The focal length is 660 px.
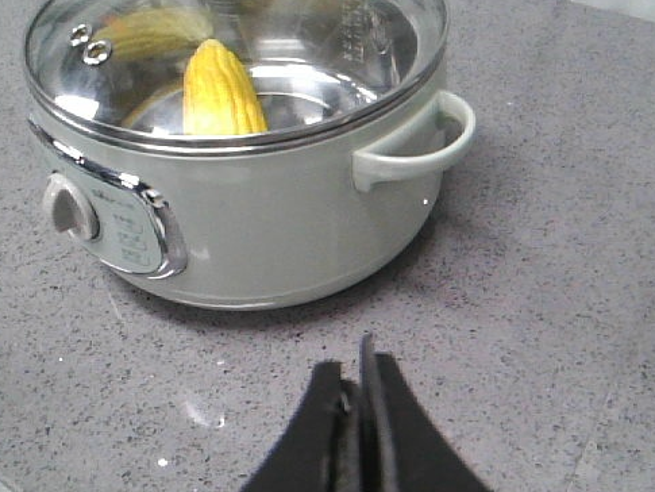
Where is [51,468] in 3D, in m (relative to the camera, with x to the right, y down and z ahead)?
(-0.140, 0.113, 0.348)

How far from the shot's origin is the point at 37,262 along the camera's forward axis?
0.448 m

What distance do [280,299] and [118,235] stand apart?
0.093 metres

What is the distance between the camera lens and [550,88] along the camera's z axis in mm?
565

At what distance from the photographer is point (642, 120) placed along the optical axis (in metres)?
0.528

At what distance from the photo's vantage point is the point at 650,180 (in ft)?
1.573

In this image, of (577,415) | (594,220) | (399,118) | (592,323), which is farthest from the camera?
(594,220)

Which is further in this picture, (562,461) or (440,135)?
(440,135)

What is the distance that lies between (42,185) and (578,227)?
387mm

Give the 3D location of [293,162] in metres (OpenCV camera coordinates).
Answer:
(-0.016, -0.039, 0.312)

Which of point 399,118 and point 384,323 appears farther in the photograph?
point 384,323

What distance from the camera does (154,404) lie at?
370 millimetres

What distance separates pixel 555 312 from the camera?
400 millimetres

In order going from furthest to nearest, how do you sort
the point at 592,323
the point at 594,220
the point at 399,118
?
the point at 594,220 → the point at 592,323 → the point at 399,118

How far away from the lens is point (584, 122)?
53.0cm

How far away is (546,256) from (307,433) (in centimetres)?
37.4

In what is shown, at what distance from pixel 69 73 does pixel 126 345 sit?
0.158m

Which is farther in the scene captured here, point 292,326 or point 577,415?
point 292,326

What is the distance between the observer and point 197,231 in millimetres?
334

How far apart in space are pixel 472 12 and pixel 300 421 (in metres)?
0.642

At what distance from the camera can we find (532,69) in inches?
23.04

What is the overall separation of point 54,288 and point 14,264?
4.0 cm

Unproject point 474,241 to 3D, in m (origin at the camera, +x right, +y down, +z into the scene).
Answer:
(0.099, -0.003, 0.445)
